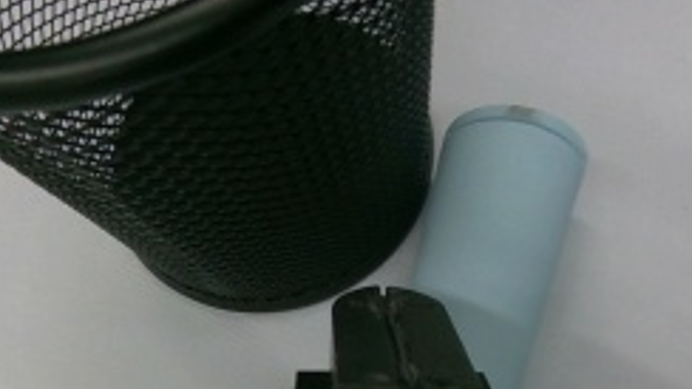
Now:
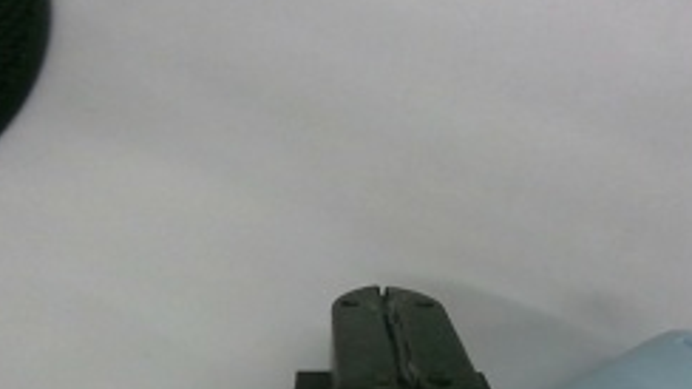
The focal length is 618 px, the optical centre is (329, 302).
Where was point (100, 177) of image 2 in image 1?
hidden
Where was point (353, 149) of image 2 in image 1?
out of view
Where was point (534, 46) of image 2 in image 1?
out of view
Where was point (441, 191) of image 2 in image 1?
out of view
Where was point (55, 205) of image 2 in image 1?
hidden
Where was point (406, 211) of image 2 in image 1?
out of view
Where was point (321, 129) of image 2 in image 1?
out of view
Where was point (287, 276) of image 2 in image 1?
out of view
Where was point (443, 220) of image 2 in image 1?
out of view
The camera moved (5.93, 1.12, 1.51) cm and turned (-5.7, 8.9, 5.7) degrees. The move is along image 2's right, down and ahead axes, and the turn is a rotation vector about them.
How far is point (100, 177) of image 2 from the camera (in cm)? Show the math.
Same point in image 1: hidden, so can't triangulate
Depth by eye ≈ 13.0 cm
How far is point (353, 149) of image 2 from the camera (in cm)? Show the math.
Same point in image 1: out of view, so can't triangulate
Depth by eye ≈ 13.1 cm
